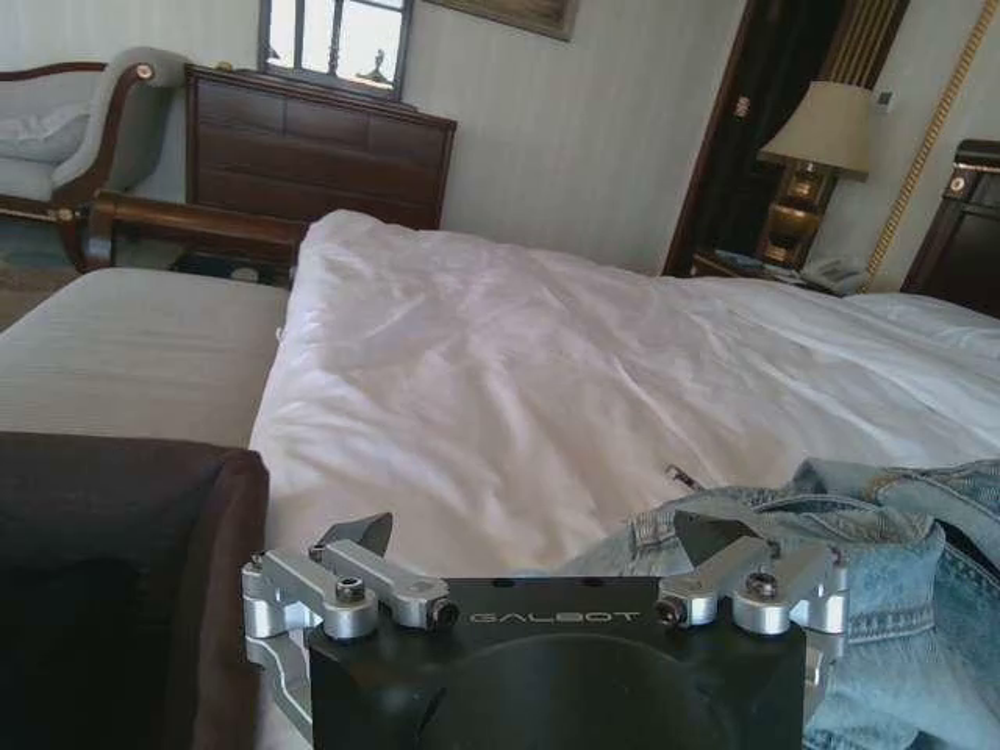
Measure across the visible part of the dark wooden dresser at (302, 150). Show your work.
Real span ≈ 113.8 cm
Edges: (187, 132), (445, 174)
Span in pixels = √((445 − 187)² + (174 − 132)²) = 261 px
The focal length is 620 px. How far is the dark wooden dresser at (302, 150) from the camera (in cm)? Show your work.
Distance from the camera = focal length × real span ÷ span in pixels = 620 × 113.8 ÷ 261 = 270.3 cm
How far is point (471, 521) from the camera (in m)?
0.50
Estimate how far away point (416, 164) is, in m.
2.92
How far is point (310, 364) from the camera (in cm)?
70.4
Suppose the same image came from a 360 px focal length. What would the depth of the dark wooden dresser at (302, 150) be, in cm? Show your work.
Distance from the camera = focal length × real span ÷ span in pixels = 360 × 113.8 ÷ 261 = 157.0 cm
